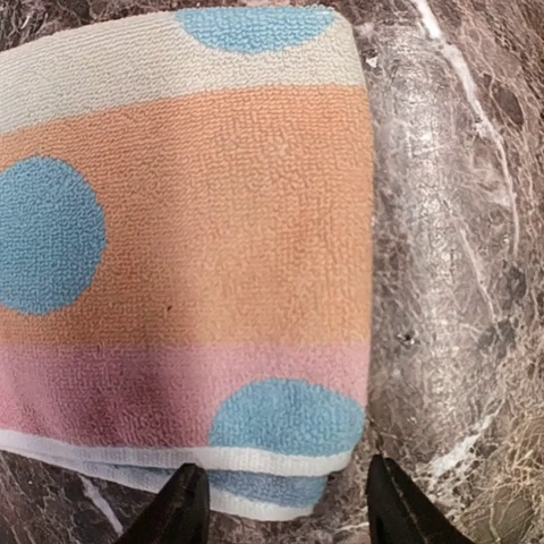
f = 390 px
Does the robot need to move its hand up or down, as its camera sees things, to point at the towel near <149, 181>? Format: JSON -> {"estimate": "up"}
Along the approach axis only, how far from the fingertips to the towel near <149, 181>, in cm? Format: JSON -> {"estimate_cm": 2.9}
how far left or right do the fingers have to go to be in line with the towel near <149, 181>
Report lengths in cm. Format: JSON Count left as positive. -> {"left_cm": 3.5}
